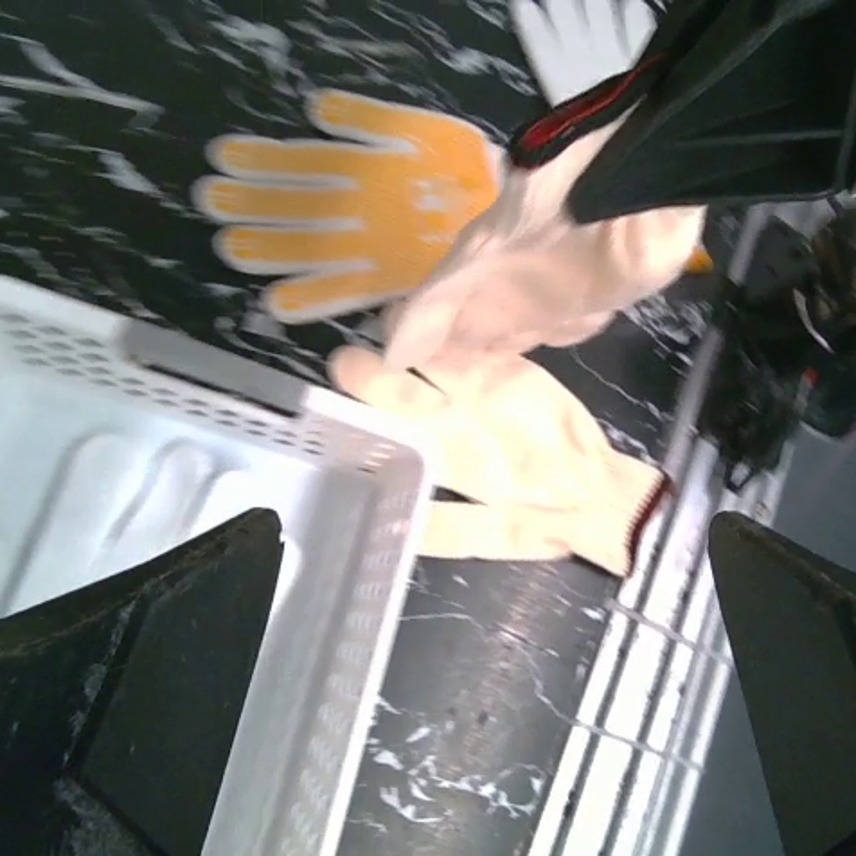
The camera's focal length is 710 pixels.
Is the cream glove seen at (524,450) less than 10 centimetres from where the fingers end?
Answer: Nope.
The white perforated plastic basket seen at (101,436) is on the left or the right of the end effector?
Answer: left
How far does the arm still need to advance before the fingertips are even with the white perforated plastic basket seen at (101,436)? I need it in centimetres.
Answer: 13.5
